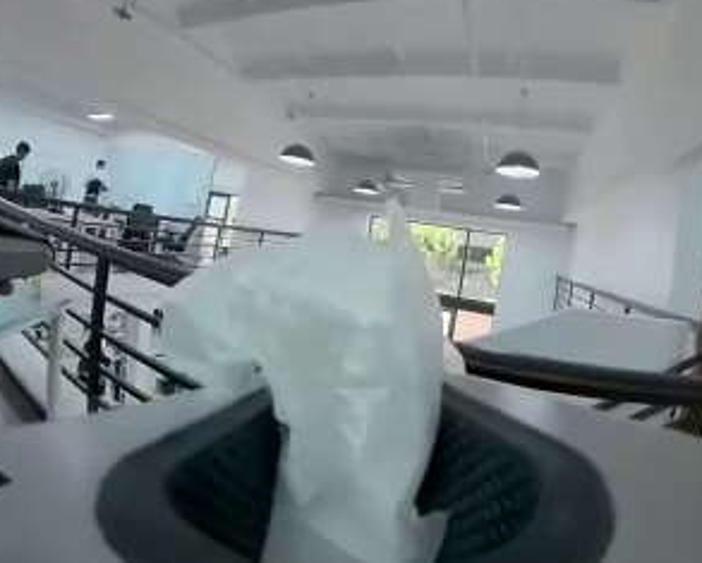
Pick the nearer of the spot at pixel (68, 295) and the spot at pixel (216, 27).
spot at pixel (68, 295)

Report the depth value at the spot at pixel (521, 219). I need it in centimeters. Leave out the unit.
625

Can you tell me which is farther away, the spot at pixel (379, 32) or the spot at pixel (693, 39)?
spot at pixel (379, 32)

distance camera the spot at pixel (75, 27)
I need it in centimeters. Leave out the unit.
295

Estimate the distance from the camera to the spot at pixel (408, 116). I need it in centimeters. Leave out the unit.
515

